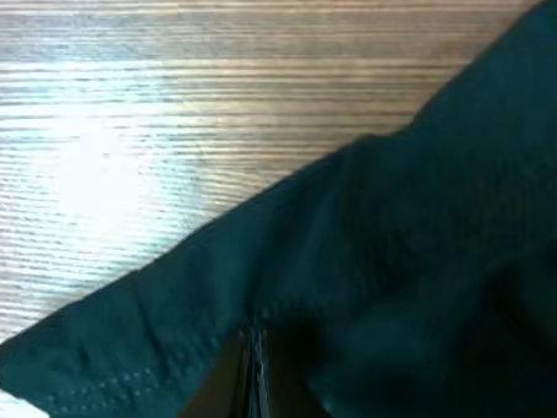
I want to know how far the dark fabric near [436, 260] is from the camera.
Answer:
approx. 113 mm
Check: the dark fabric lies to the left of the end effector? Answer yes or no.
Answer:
no
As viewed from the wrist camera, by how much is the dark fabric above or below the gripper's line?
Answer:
6 mm up
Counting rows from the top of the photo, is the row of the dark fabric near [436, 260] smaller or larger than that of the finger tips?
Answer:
smaller
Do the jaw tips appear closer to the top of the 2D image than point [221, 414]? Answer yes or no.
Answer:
yes
